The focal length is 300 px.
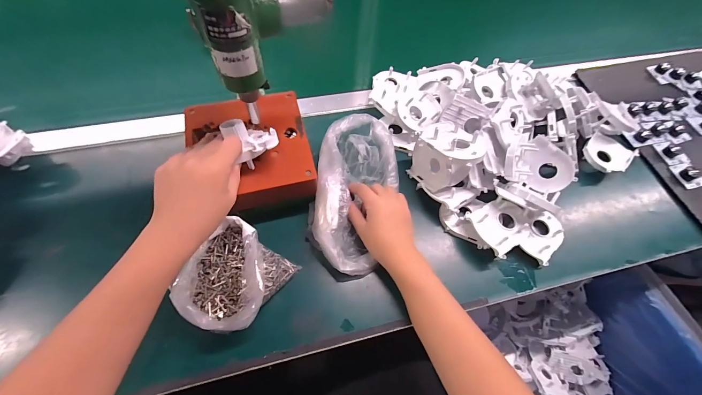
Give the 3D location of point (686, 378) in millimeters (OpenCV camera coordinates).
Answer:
(590, 317, 526)

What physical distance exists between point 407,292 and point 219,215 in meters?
0.229

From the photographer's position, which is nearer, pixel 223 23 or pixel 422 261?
pixel 223 23

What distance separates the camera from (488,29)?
3.112 ft

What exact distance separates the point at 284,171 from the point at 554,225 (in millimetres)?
381

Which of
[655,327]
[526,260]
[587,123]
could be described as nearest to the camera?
[526,260]

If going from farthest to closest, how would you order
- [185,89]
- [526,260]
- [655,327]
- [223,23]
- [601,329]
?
[185,89] → [601,329] → [655,327] → [526,260] → [223,23]

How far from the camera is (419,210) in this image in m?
0.456

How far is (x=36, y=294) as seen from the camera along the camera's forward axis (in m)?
0.376

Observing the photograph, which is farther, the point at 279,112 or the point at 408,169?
the point at 408,169

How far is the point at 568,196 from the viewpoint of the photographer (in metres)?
0.523

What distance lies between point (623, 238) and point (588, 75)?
12.93 inches

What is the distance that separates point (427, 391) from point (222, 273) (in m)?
0.333

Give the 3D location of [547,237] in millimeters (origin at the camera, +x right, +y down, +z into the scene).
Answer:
(273, 56, 416)

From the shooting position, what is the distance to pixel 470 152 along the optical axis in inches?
14.82

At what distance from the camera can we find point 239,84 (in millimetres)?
295

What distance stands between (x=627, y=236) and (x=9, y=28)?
1.123 metres

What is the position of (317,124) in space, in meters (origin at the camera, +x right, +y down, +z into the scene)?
(-0.058, -0.127, 0.520)

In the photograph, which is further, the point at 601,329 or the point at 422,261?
the point at 601,329

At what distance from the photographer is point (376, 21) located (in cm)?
89.3

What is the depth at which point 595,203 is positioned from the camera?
51.0 centimetres

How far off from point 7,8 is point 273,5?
68.6 cm

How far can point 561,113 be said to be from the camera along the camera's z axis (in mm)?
468
